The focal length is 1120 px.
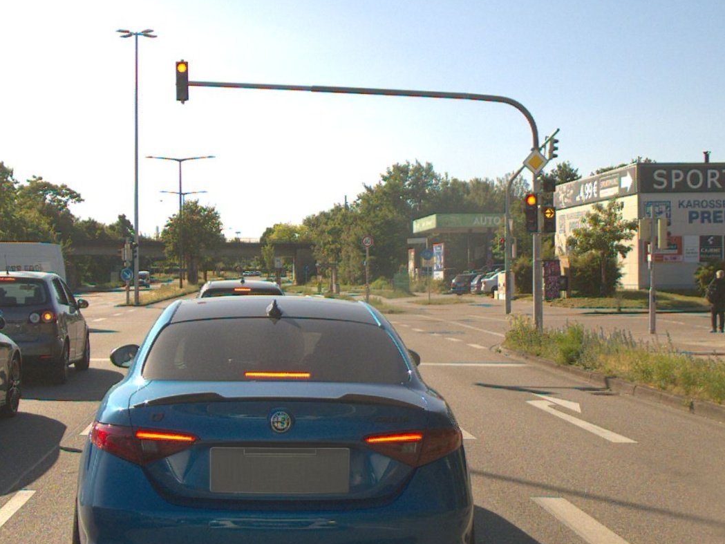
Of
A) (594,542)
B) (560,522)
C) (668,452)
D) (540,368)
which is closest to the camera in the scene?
(594,542)

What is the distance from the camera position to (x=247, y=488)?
4.50 m

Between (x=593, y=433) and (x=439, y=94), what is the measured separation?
14.3 meters

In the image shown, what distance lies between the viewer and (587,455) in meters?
10.3

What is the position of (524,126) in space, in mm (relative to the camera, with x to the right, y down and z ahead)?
(3564, -3048, 24962)

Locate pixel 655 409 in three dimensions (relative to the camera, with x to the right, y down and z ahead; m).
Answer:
(3.65, 1.64, 14.27)

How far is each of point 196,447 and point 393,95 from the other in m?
21.0

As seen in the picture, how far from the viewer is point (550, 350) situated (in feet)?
71.3

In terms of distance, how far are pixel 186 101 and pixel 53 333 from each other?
9.79 meters

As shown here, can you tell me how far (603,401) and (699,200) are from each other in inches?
1754

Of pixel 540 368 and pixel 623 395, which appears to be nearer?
pixel 623 395

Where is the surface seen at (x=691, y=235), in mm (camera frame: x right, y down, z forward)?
(16337, -1732, 57131)

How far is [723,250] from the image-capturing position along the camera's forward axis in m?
57.3

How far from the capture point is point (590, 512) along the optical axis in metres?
7.68

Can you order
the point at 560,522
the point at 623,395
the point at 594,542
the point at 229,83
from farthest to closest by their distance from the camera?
the point at 229,83 → the point at 623,395 → the point at 560,522 → the point at 594,542

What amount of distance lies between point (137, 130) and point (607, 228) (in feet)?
83.2

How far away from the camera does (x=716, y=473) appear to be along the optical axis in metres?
9.50

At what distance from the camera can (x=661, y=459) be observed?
33.1ft

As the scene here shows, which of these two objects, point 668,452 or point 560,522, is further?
point 668,452

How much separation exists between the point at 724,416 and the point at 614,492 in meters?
5.41

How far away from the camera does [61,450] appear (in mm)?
9678

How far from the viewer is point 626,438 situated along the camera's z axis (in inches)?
454

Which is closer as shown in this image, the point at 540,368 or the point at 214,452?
the point at 214,452
